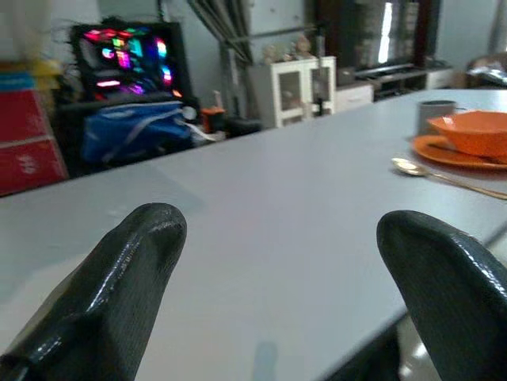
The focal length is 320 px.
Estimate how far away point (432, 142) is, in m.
0.631
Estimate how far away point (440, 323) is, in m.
0.074
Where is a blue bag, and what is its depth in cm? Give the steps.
Pixel: (120, 132)
Edge pixels: (84, 138), (184, 123)
Size in the image = sqrt((184 - 84)^2 + (138 - 123)^2) = 101 px
Actual size: about 26.6 cm
Distance from the camera = focal length * actual size / size in the image = 320 * 26.6 / 101 = 84.3 cm
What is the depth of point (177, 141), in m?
0.924
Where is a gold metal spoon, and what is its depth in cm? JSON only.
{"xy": [405, 166], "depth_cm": 53.0}
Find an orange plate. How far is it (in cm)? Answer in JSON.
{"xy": [433, 147], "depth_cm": 60.4}
